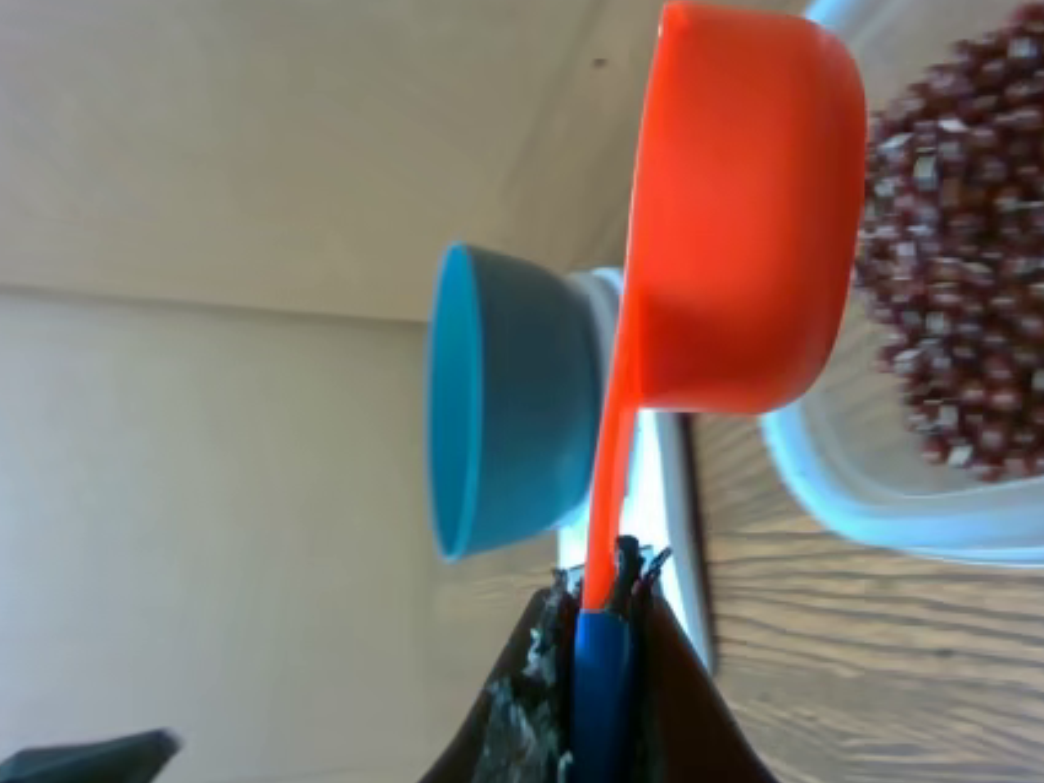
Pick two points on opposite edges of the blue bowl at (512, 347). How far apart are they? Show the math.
Actual size ≈ 13.8 cm
Opposite edges: (514, 258), (514, 541)
Size in the image = 541 − 258 = 283 px
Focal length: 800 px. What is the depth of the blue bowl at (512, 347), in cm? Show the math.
Distance = focal length × actual size / size in the image = 800 × 13.8 / 283 = 39.0 cm
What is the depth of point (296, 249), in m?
0.941
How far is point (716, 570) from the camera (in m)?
0.358
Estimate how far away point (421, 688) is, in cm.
113.2
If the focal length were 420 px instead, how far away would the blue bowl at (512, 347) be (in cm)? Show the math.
Distance = focal length × actual size / size in the image = 420 × 13.8 / 283 = 20.5 cm
